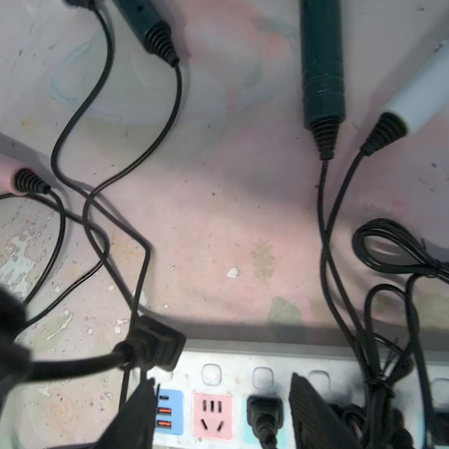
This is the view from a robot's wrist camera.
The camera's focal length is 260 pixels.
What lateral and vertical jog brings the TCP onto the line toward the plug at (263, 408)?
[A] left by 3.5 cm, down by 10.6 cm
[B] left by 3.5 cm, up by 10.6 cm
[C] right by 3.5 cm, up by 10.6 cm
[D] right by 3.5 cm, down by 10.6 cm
[D]
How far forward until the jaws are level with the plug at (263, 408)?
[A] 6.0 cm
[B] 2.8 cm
[A]
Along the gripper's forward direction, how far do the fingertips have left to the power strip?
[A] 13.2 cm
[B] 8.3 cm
[B]
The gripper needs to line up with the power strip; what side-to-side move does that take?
Right by 0.4 cm.
